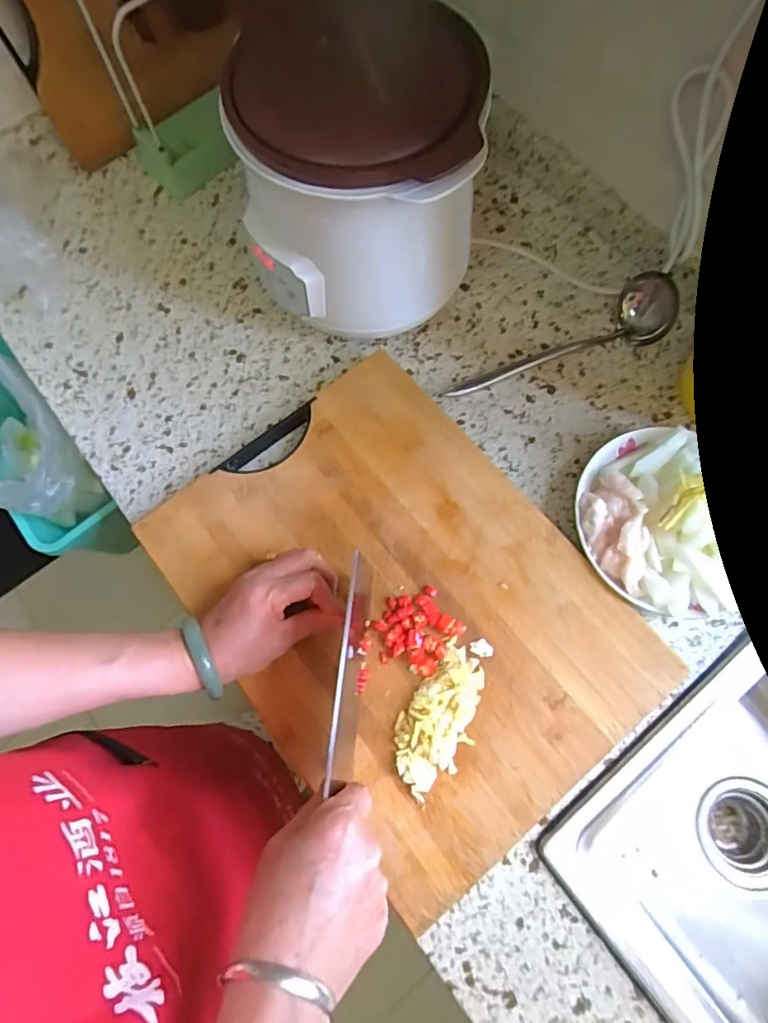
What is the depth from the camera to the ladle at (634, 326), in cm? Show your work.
Edges: (450, 398), (661, 271)
True size across the line of sight ≈ 24.3 cm
Size in pixels = √((661 - 450)² + (398 - 271)²) = 246 px
Focal length ≈ 540 px
Depth = focal length · true size / size in pixels = 540 · 24.3 / 246 = 53.3 cm
